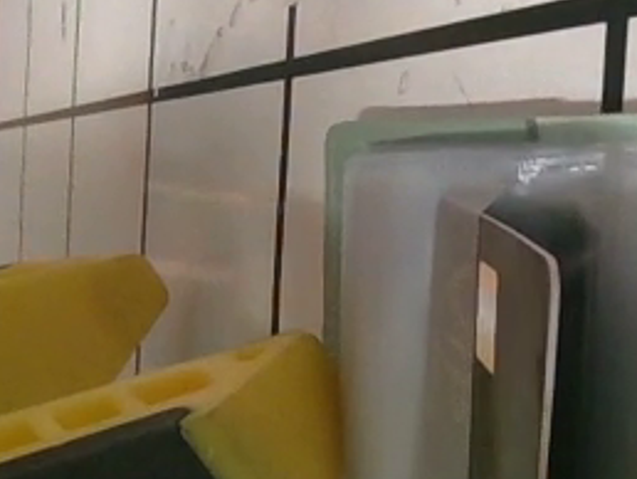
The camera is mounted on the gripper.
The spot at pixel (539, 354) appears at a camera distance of 0.10 m.
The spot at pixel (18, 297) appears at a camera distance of 0.24 m.
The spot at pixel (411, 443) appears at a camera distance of 0.14 m.
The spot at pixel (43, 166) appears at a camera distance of 0.43 m.
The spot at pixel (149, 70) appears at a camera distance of 0.30 m.
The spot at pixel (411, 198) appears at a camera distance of 0.14 m.
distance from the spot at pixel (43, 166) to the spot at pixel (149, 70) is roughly 0.15 m
